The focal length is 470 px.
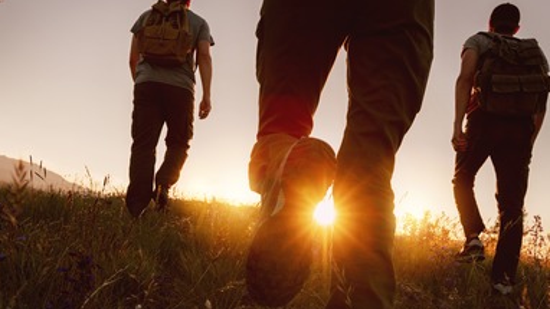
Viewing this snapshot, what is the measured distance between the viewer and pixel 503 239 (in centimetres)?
357

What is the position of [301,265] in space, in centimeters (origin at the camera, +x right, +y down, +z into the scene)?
(9, 36, 159)

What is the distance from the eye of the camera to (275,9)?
6.11ft

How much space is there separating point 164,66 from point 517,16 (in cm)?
348

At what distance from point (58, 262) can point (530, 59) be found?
12.4ft

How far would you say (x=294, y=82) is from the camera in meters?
1.85

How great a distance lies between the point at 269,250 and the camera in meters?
1.54

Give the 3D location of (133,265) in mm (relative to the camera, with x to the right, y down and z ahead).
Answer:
(-713, 555, 2495)

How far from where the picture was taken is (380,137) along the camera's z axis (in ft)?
5.66

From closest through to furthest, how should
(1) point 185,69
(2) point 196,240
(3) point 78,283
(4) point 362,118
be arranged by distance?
(4) point 362,118 < (3) point 78,283 < (2) point 196,240 < (1) point 185,69

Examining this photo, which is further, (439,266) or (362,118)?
(439,266)

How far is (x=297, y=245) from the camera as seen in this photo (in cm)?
157

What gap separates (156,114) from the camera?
4871mm

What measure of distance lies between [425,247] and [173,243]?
2.47 meters

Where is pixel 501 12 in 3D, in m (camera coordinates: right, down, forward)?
(2.18, -1.37, 4.37)

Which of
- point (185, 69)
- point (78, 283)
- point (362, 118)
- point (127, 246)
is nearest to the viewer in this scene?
point (362, 118)

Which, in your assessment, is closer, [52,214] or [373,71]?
[373,71]

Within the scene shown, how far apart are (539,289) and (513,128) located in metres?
1.25

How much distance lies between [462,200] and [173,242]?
2.75 m

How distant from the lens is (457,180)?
4.49m

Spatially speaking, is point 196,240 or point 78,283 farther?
point 196,240

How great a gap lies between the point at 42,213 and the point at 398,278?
2.93m

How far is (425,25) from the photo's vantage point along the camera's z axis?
181cm
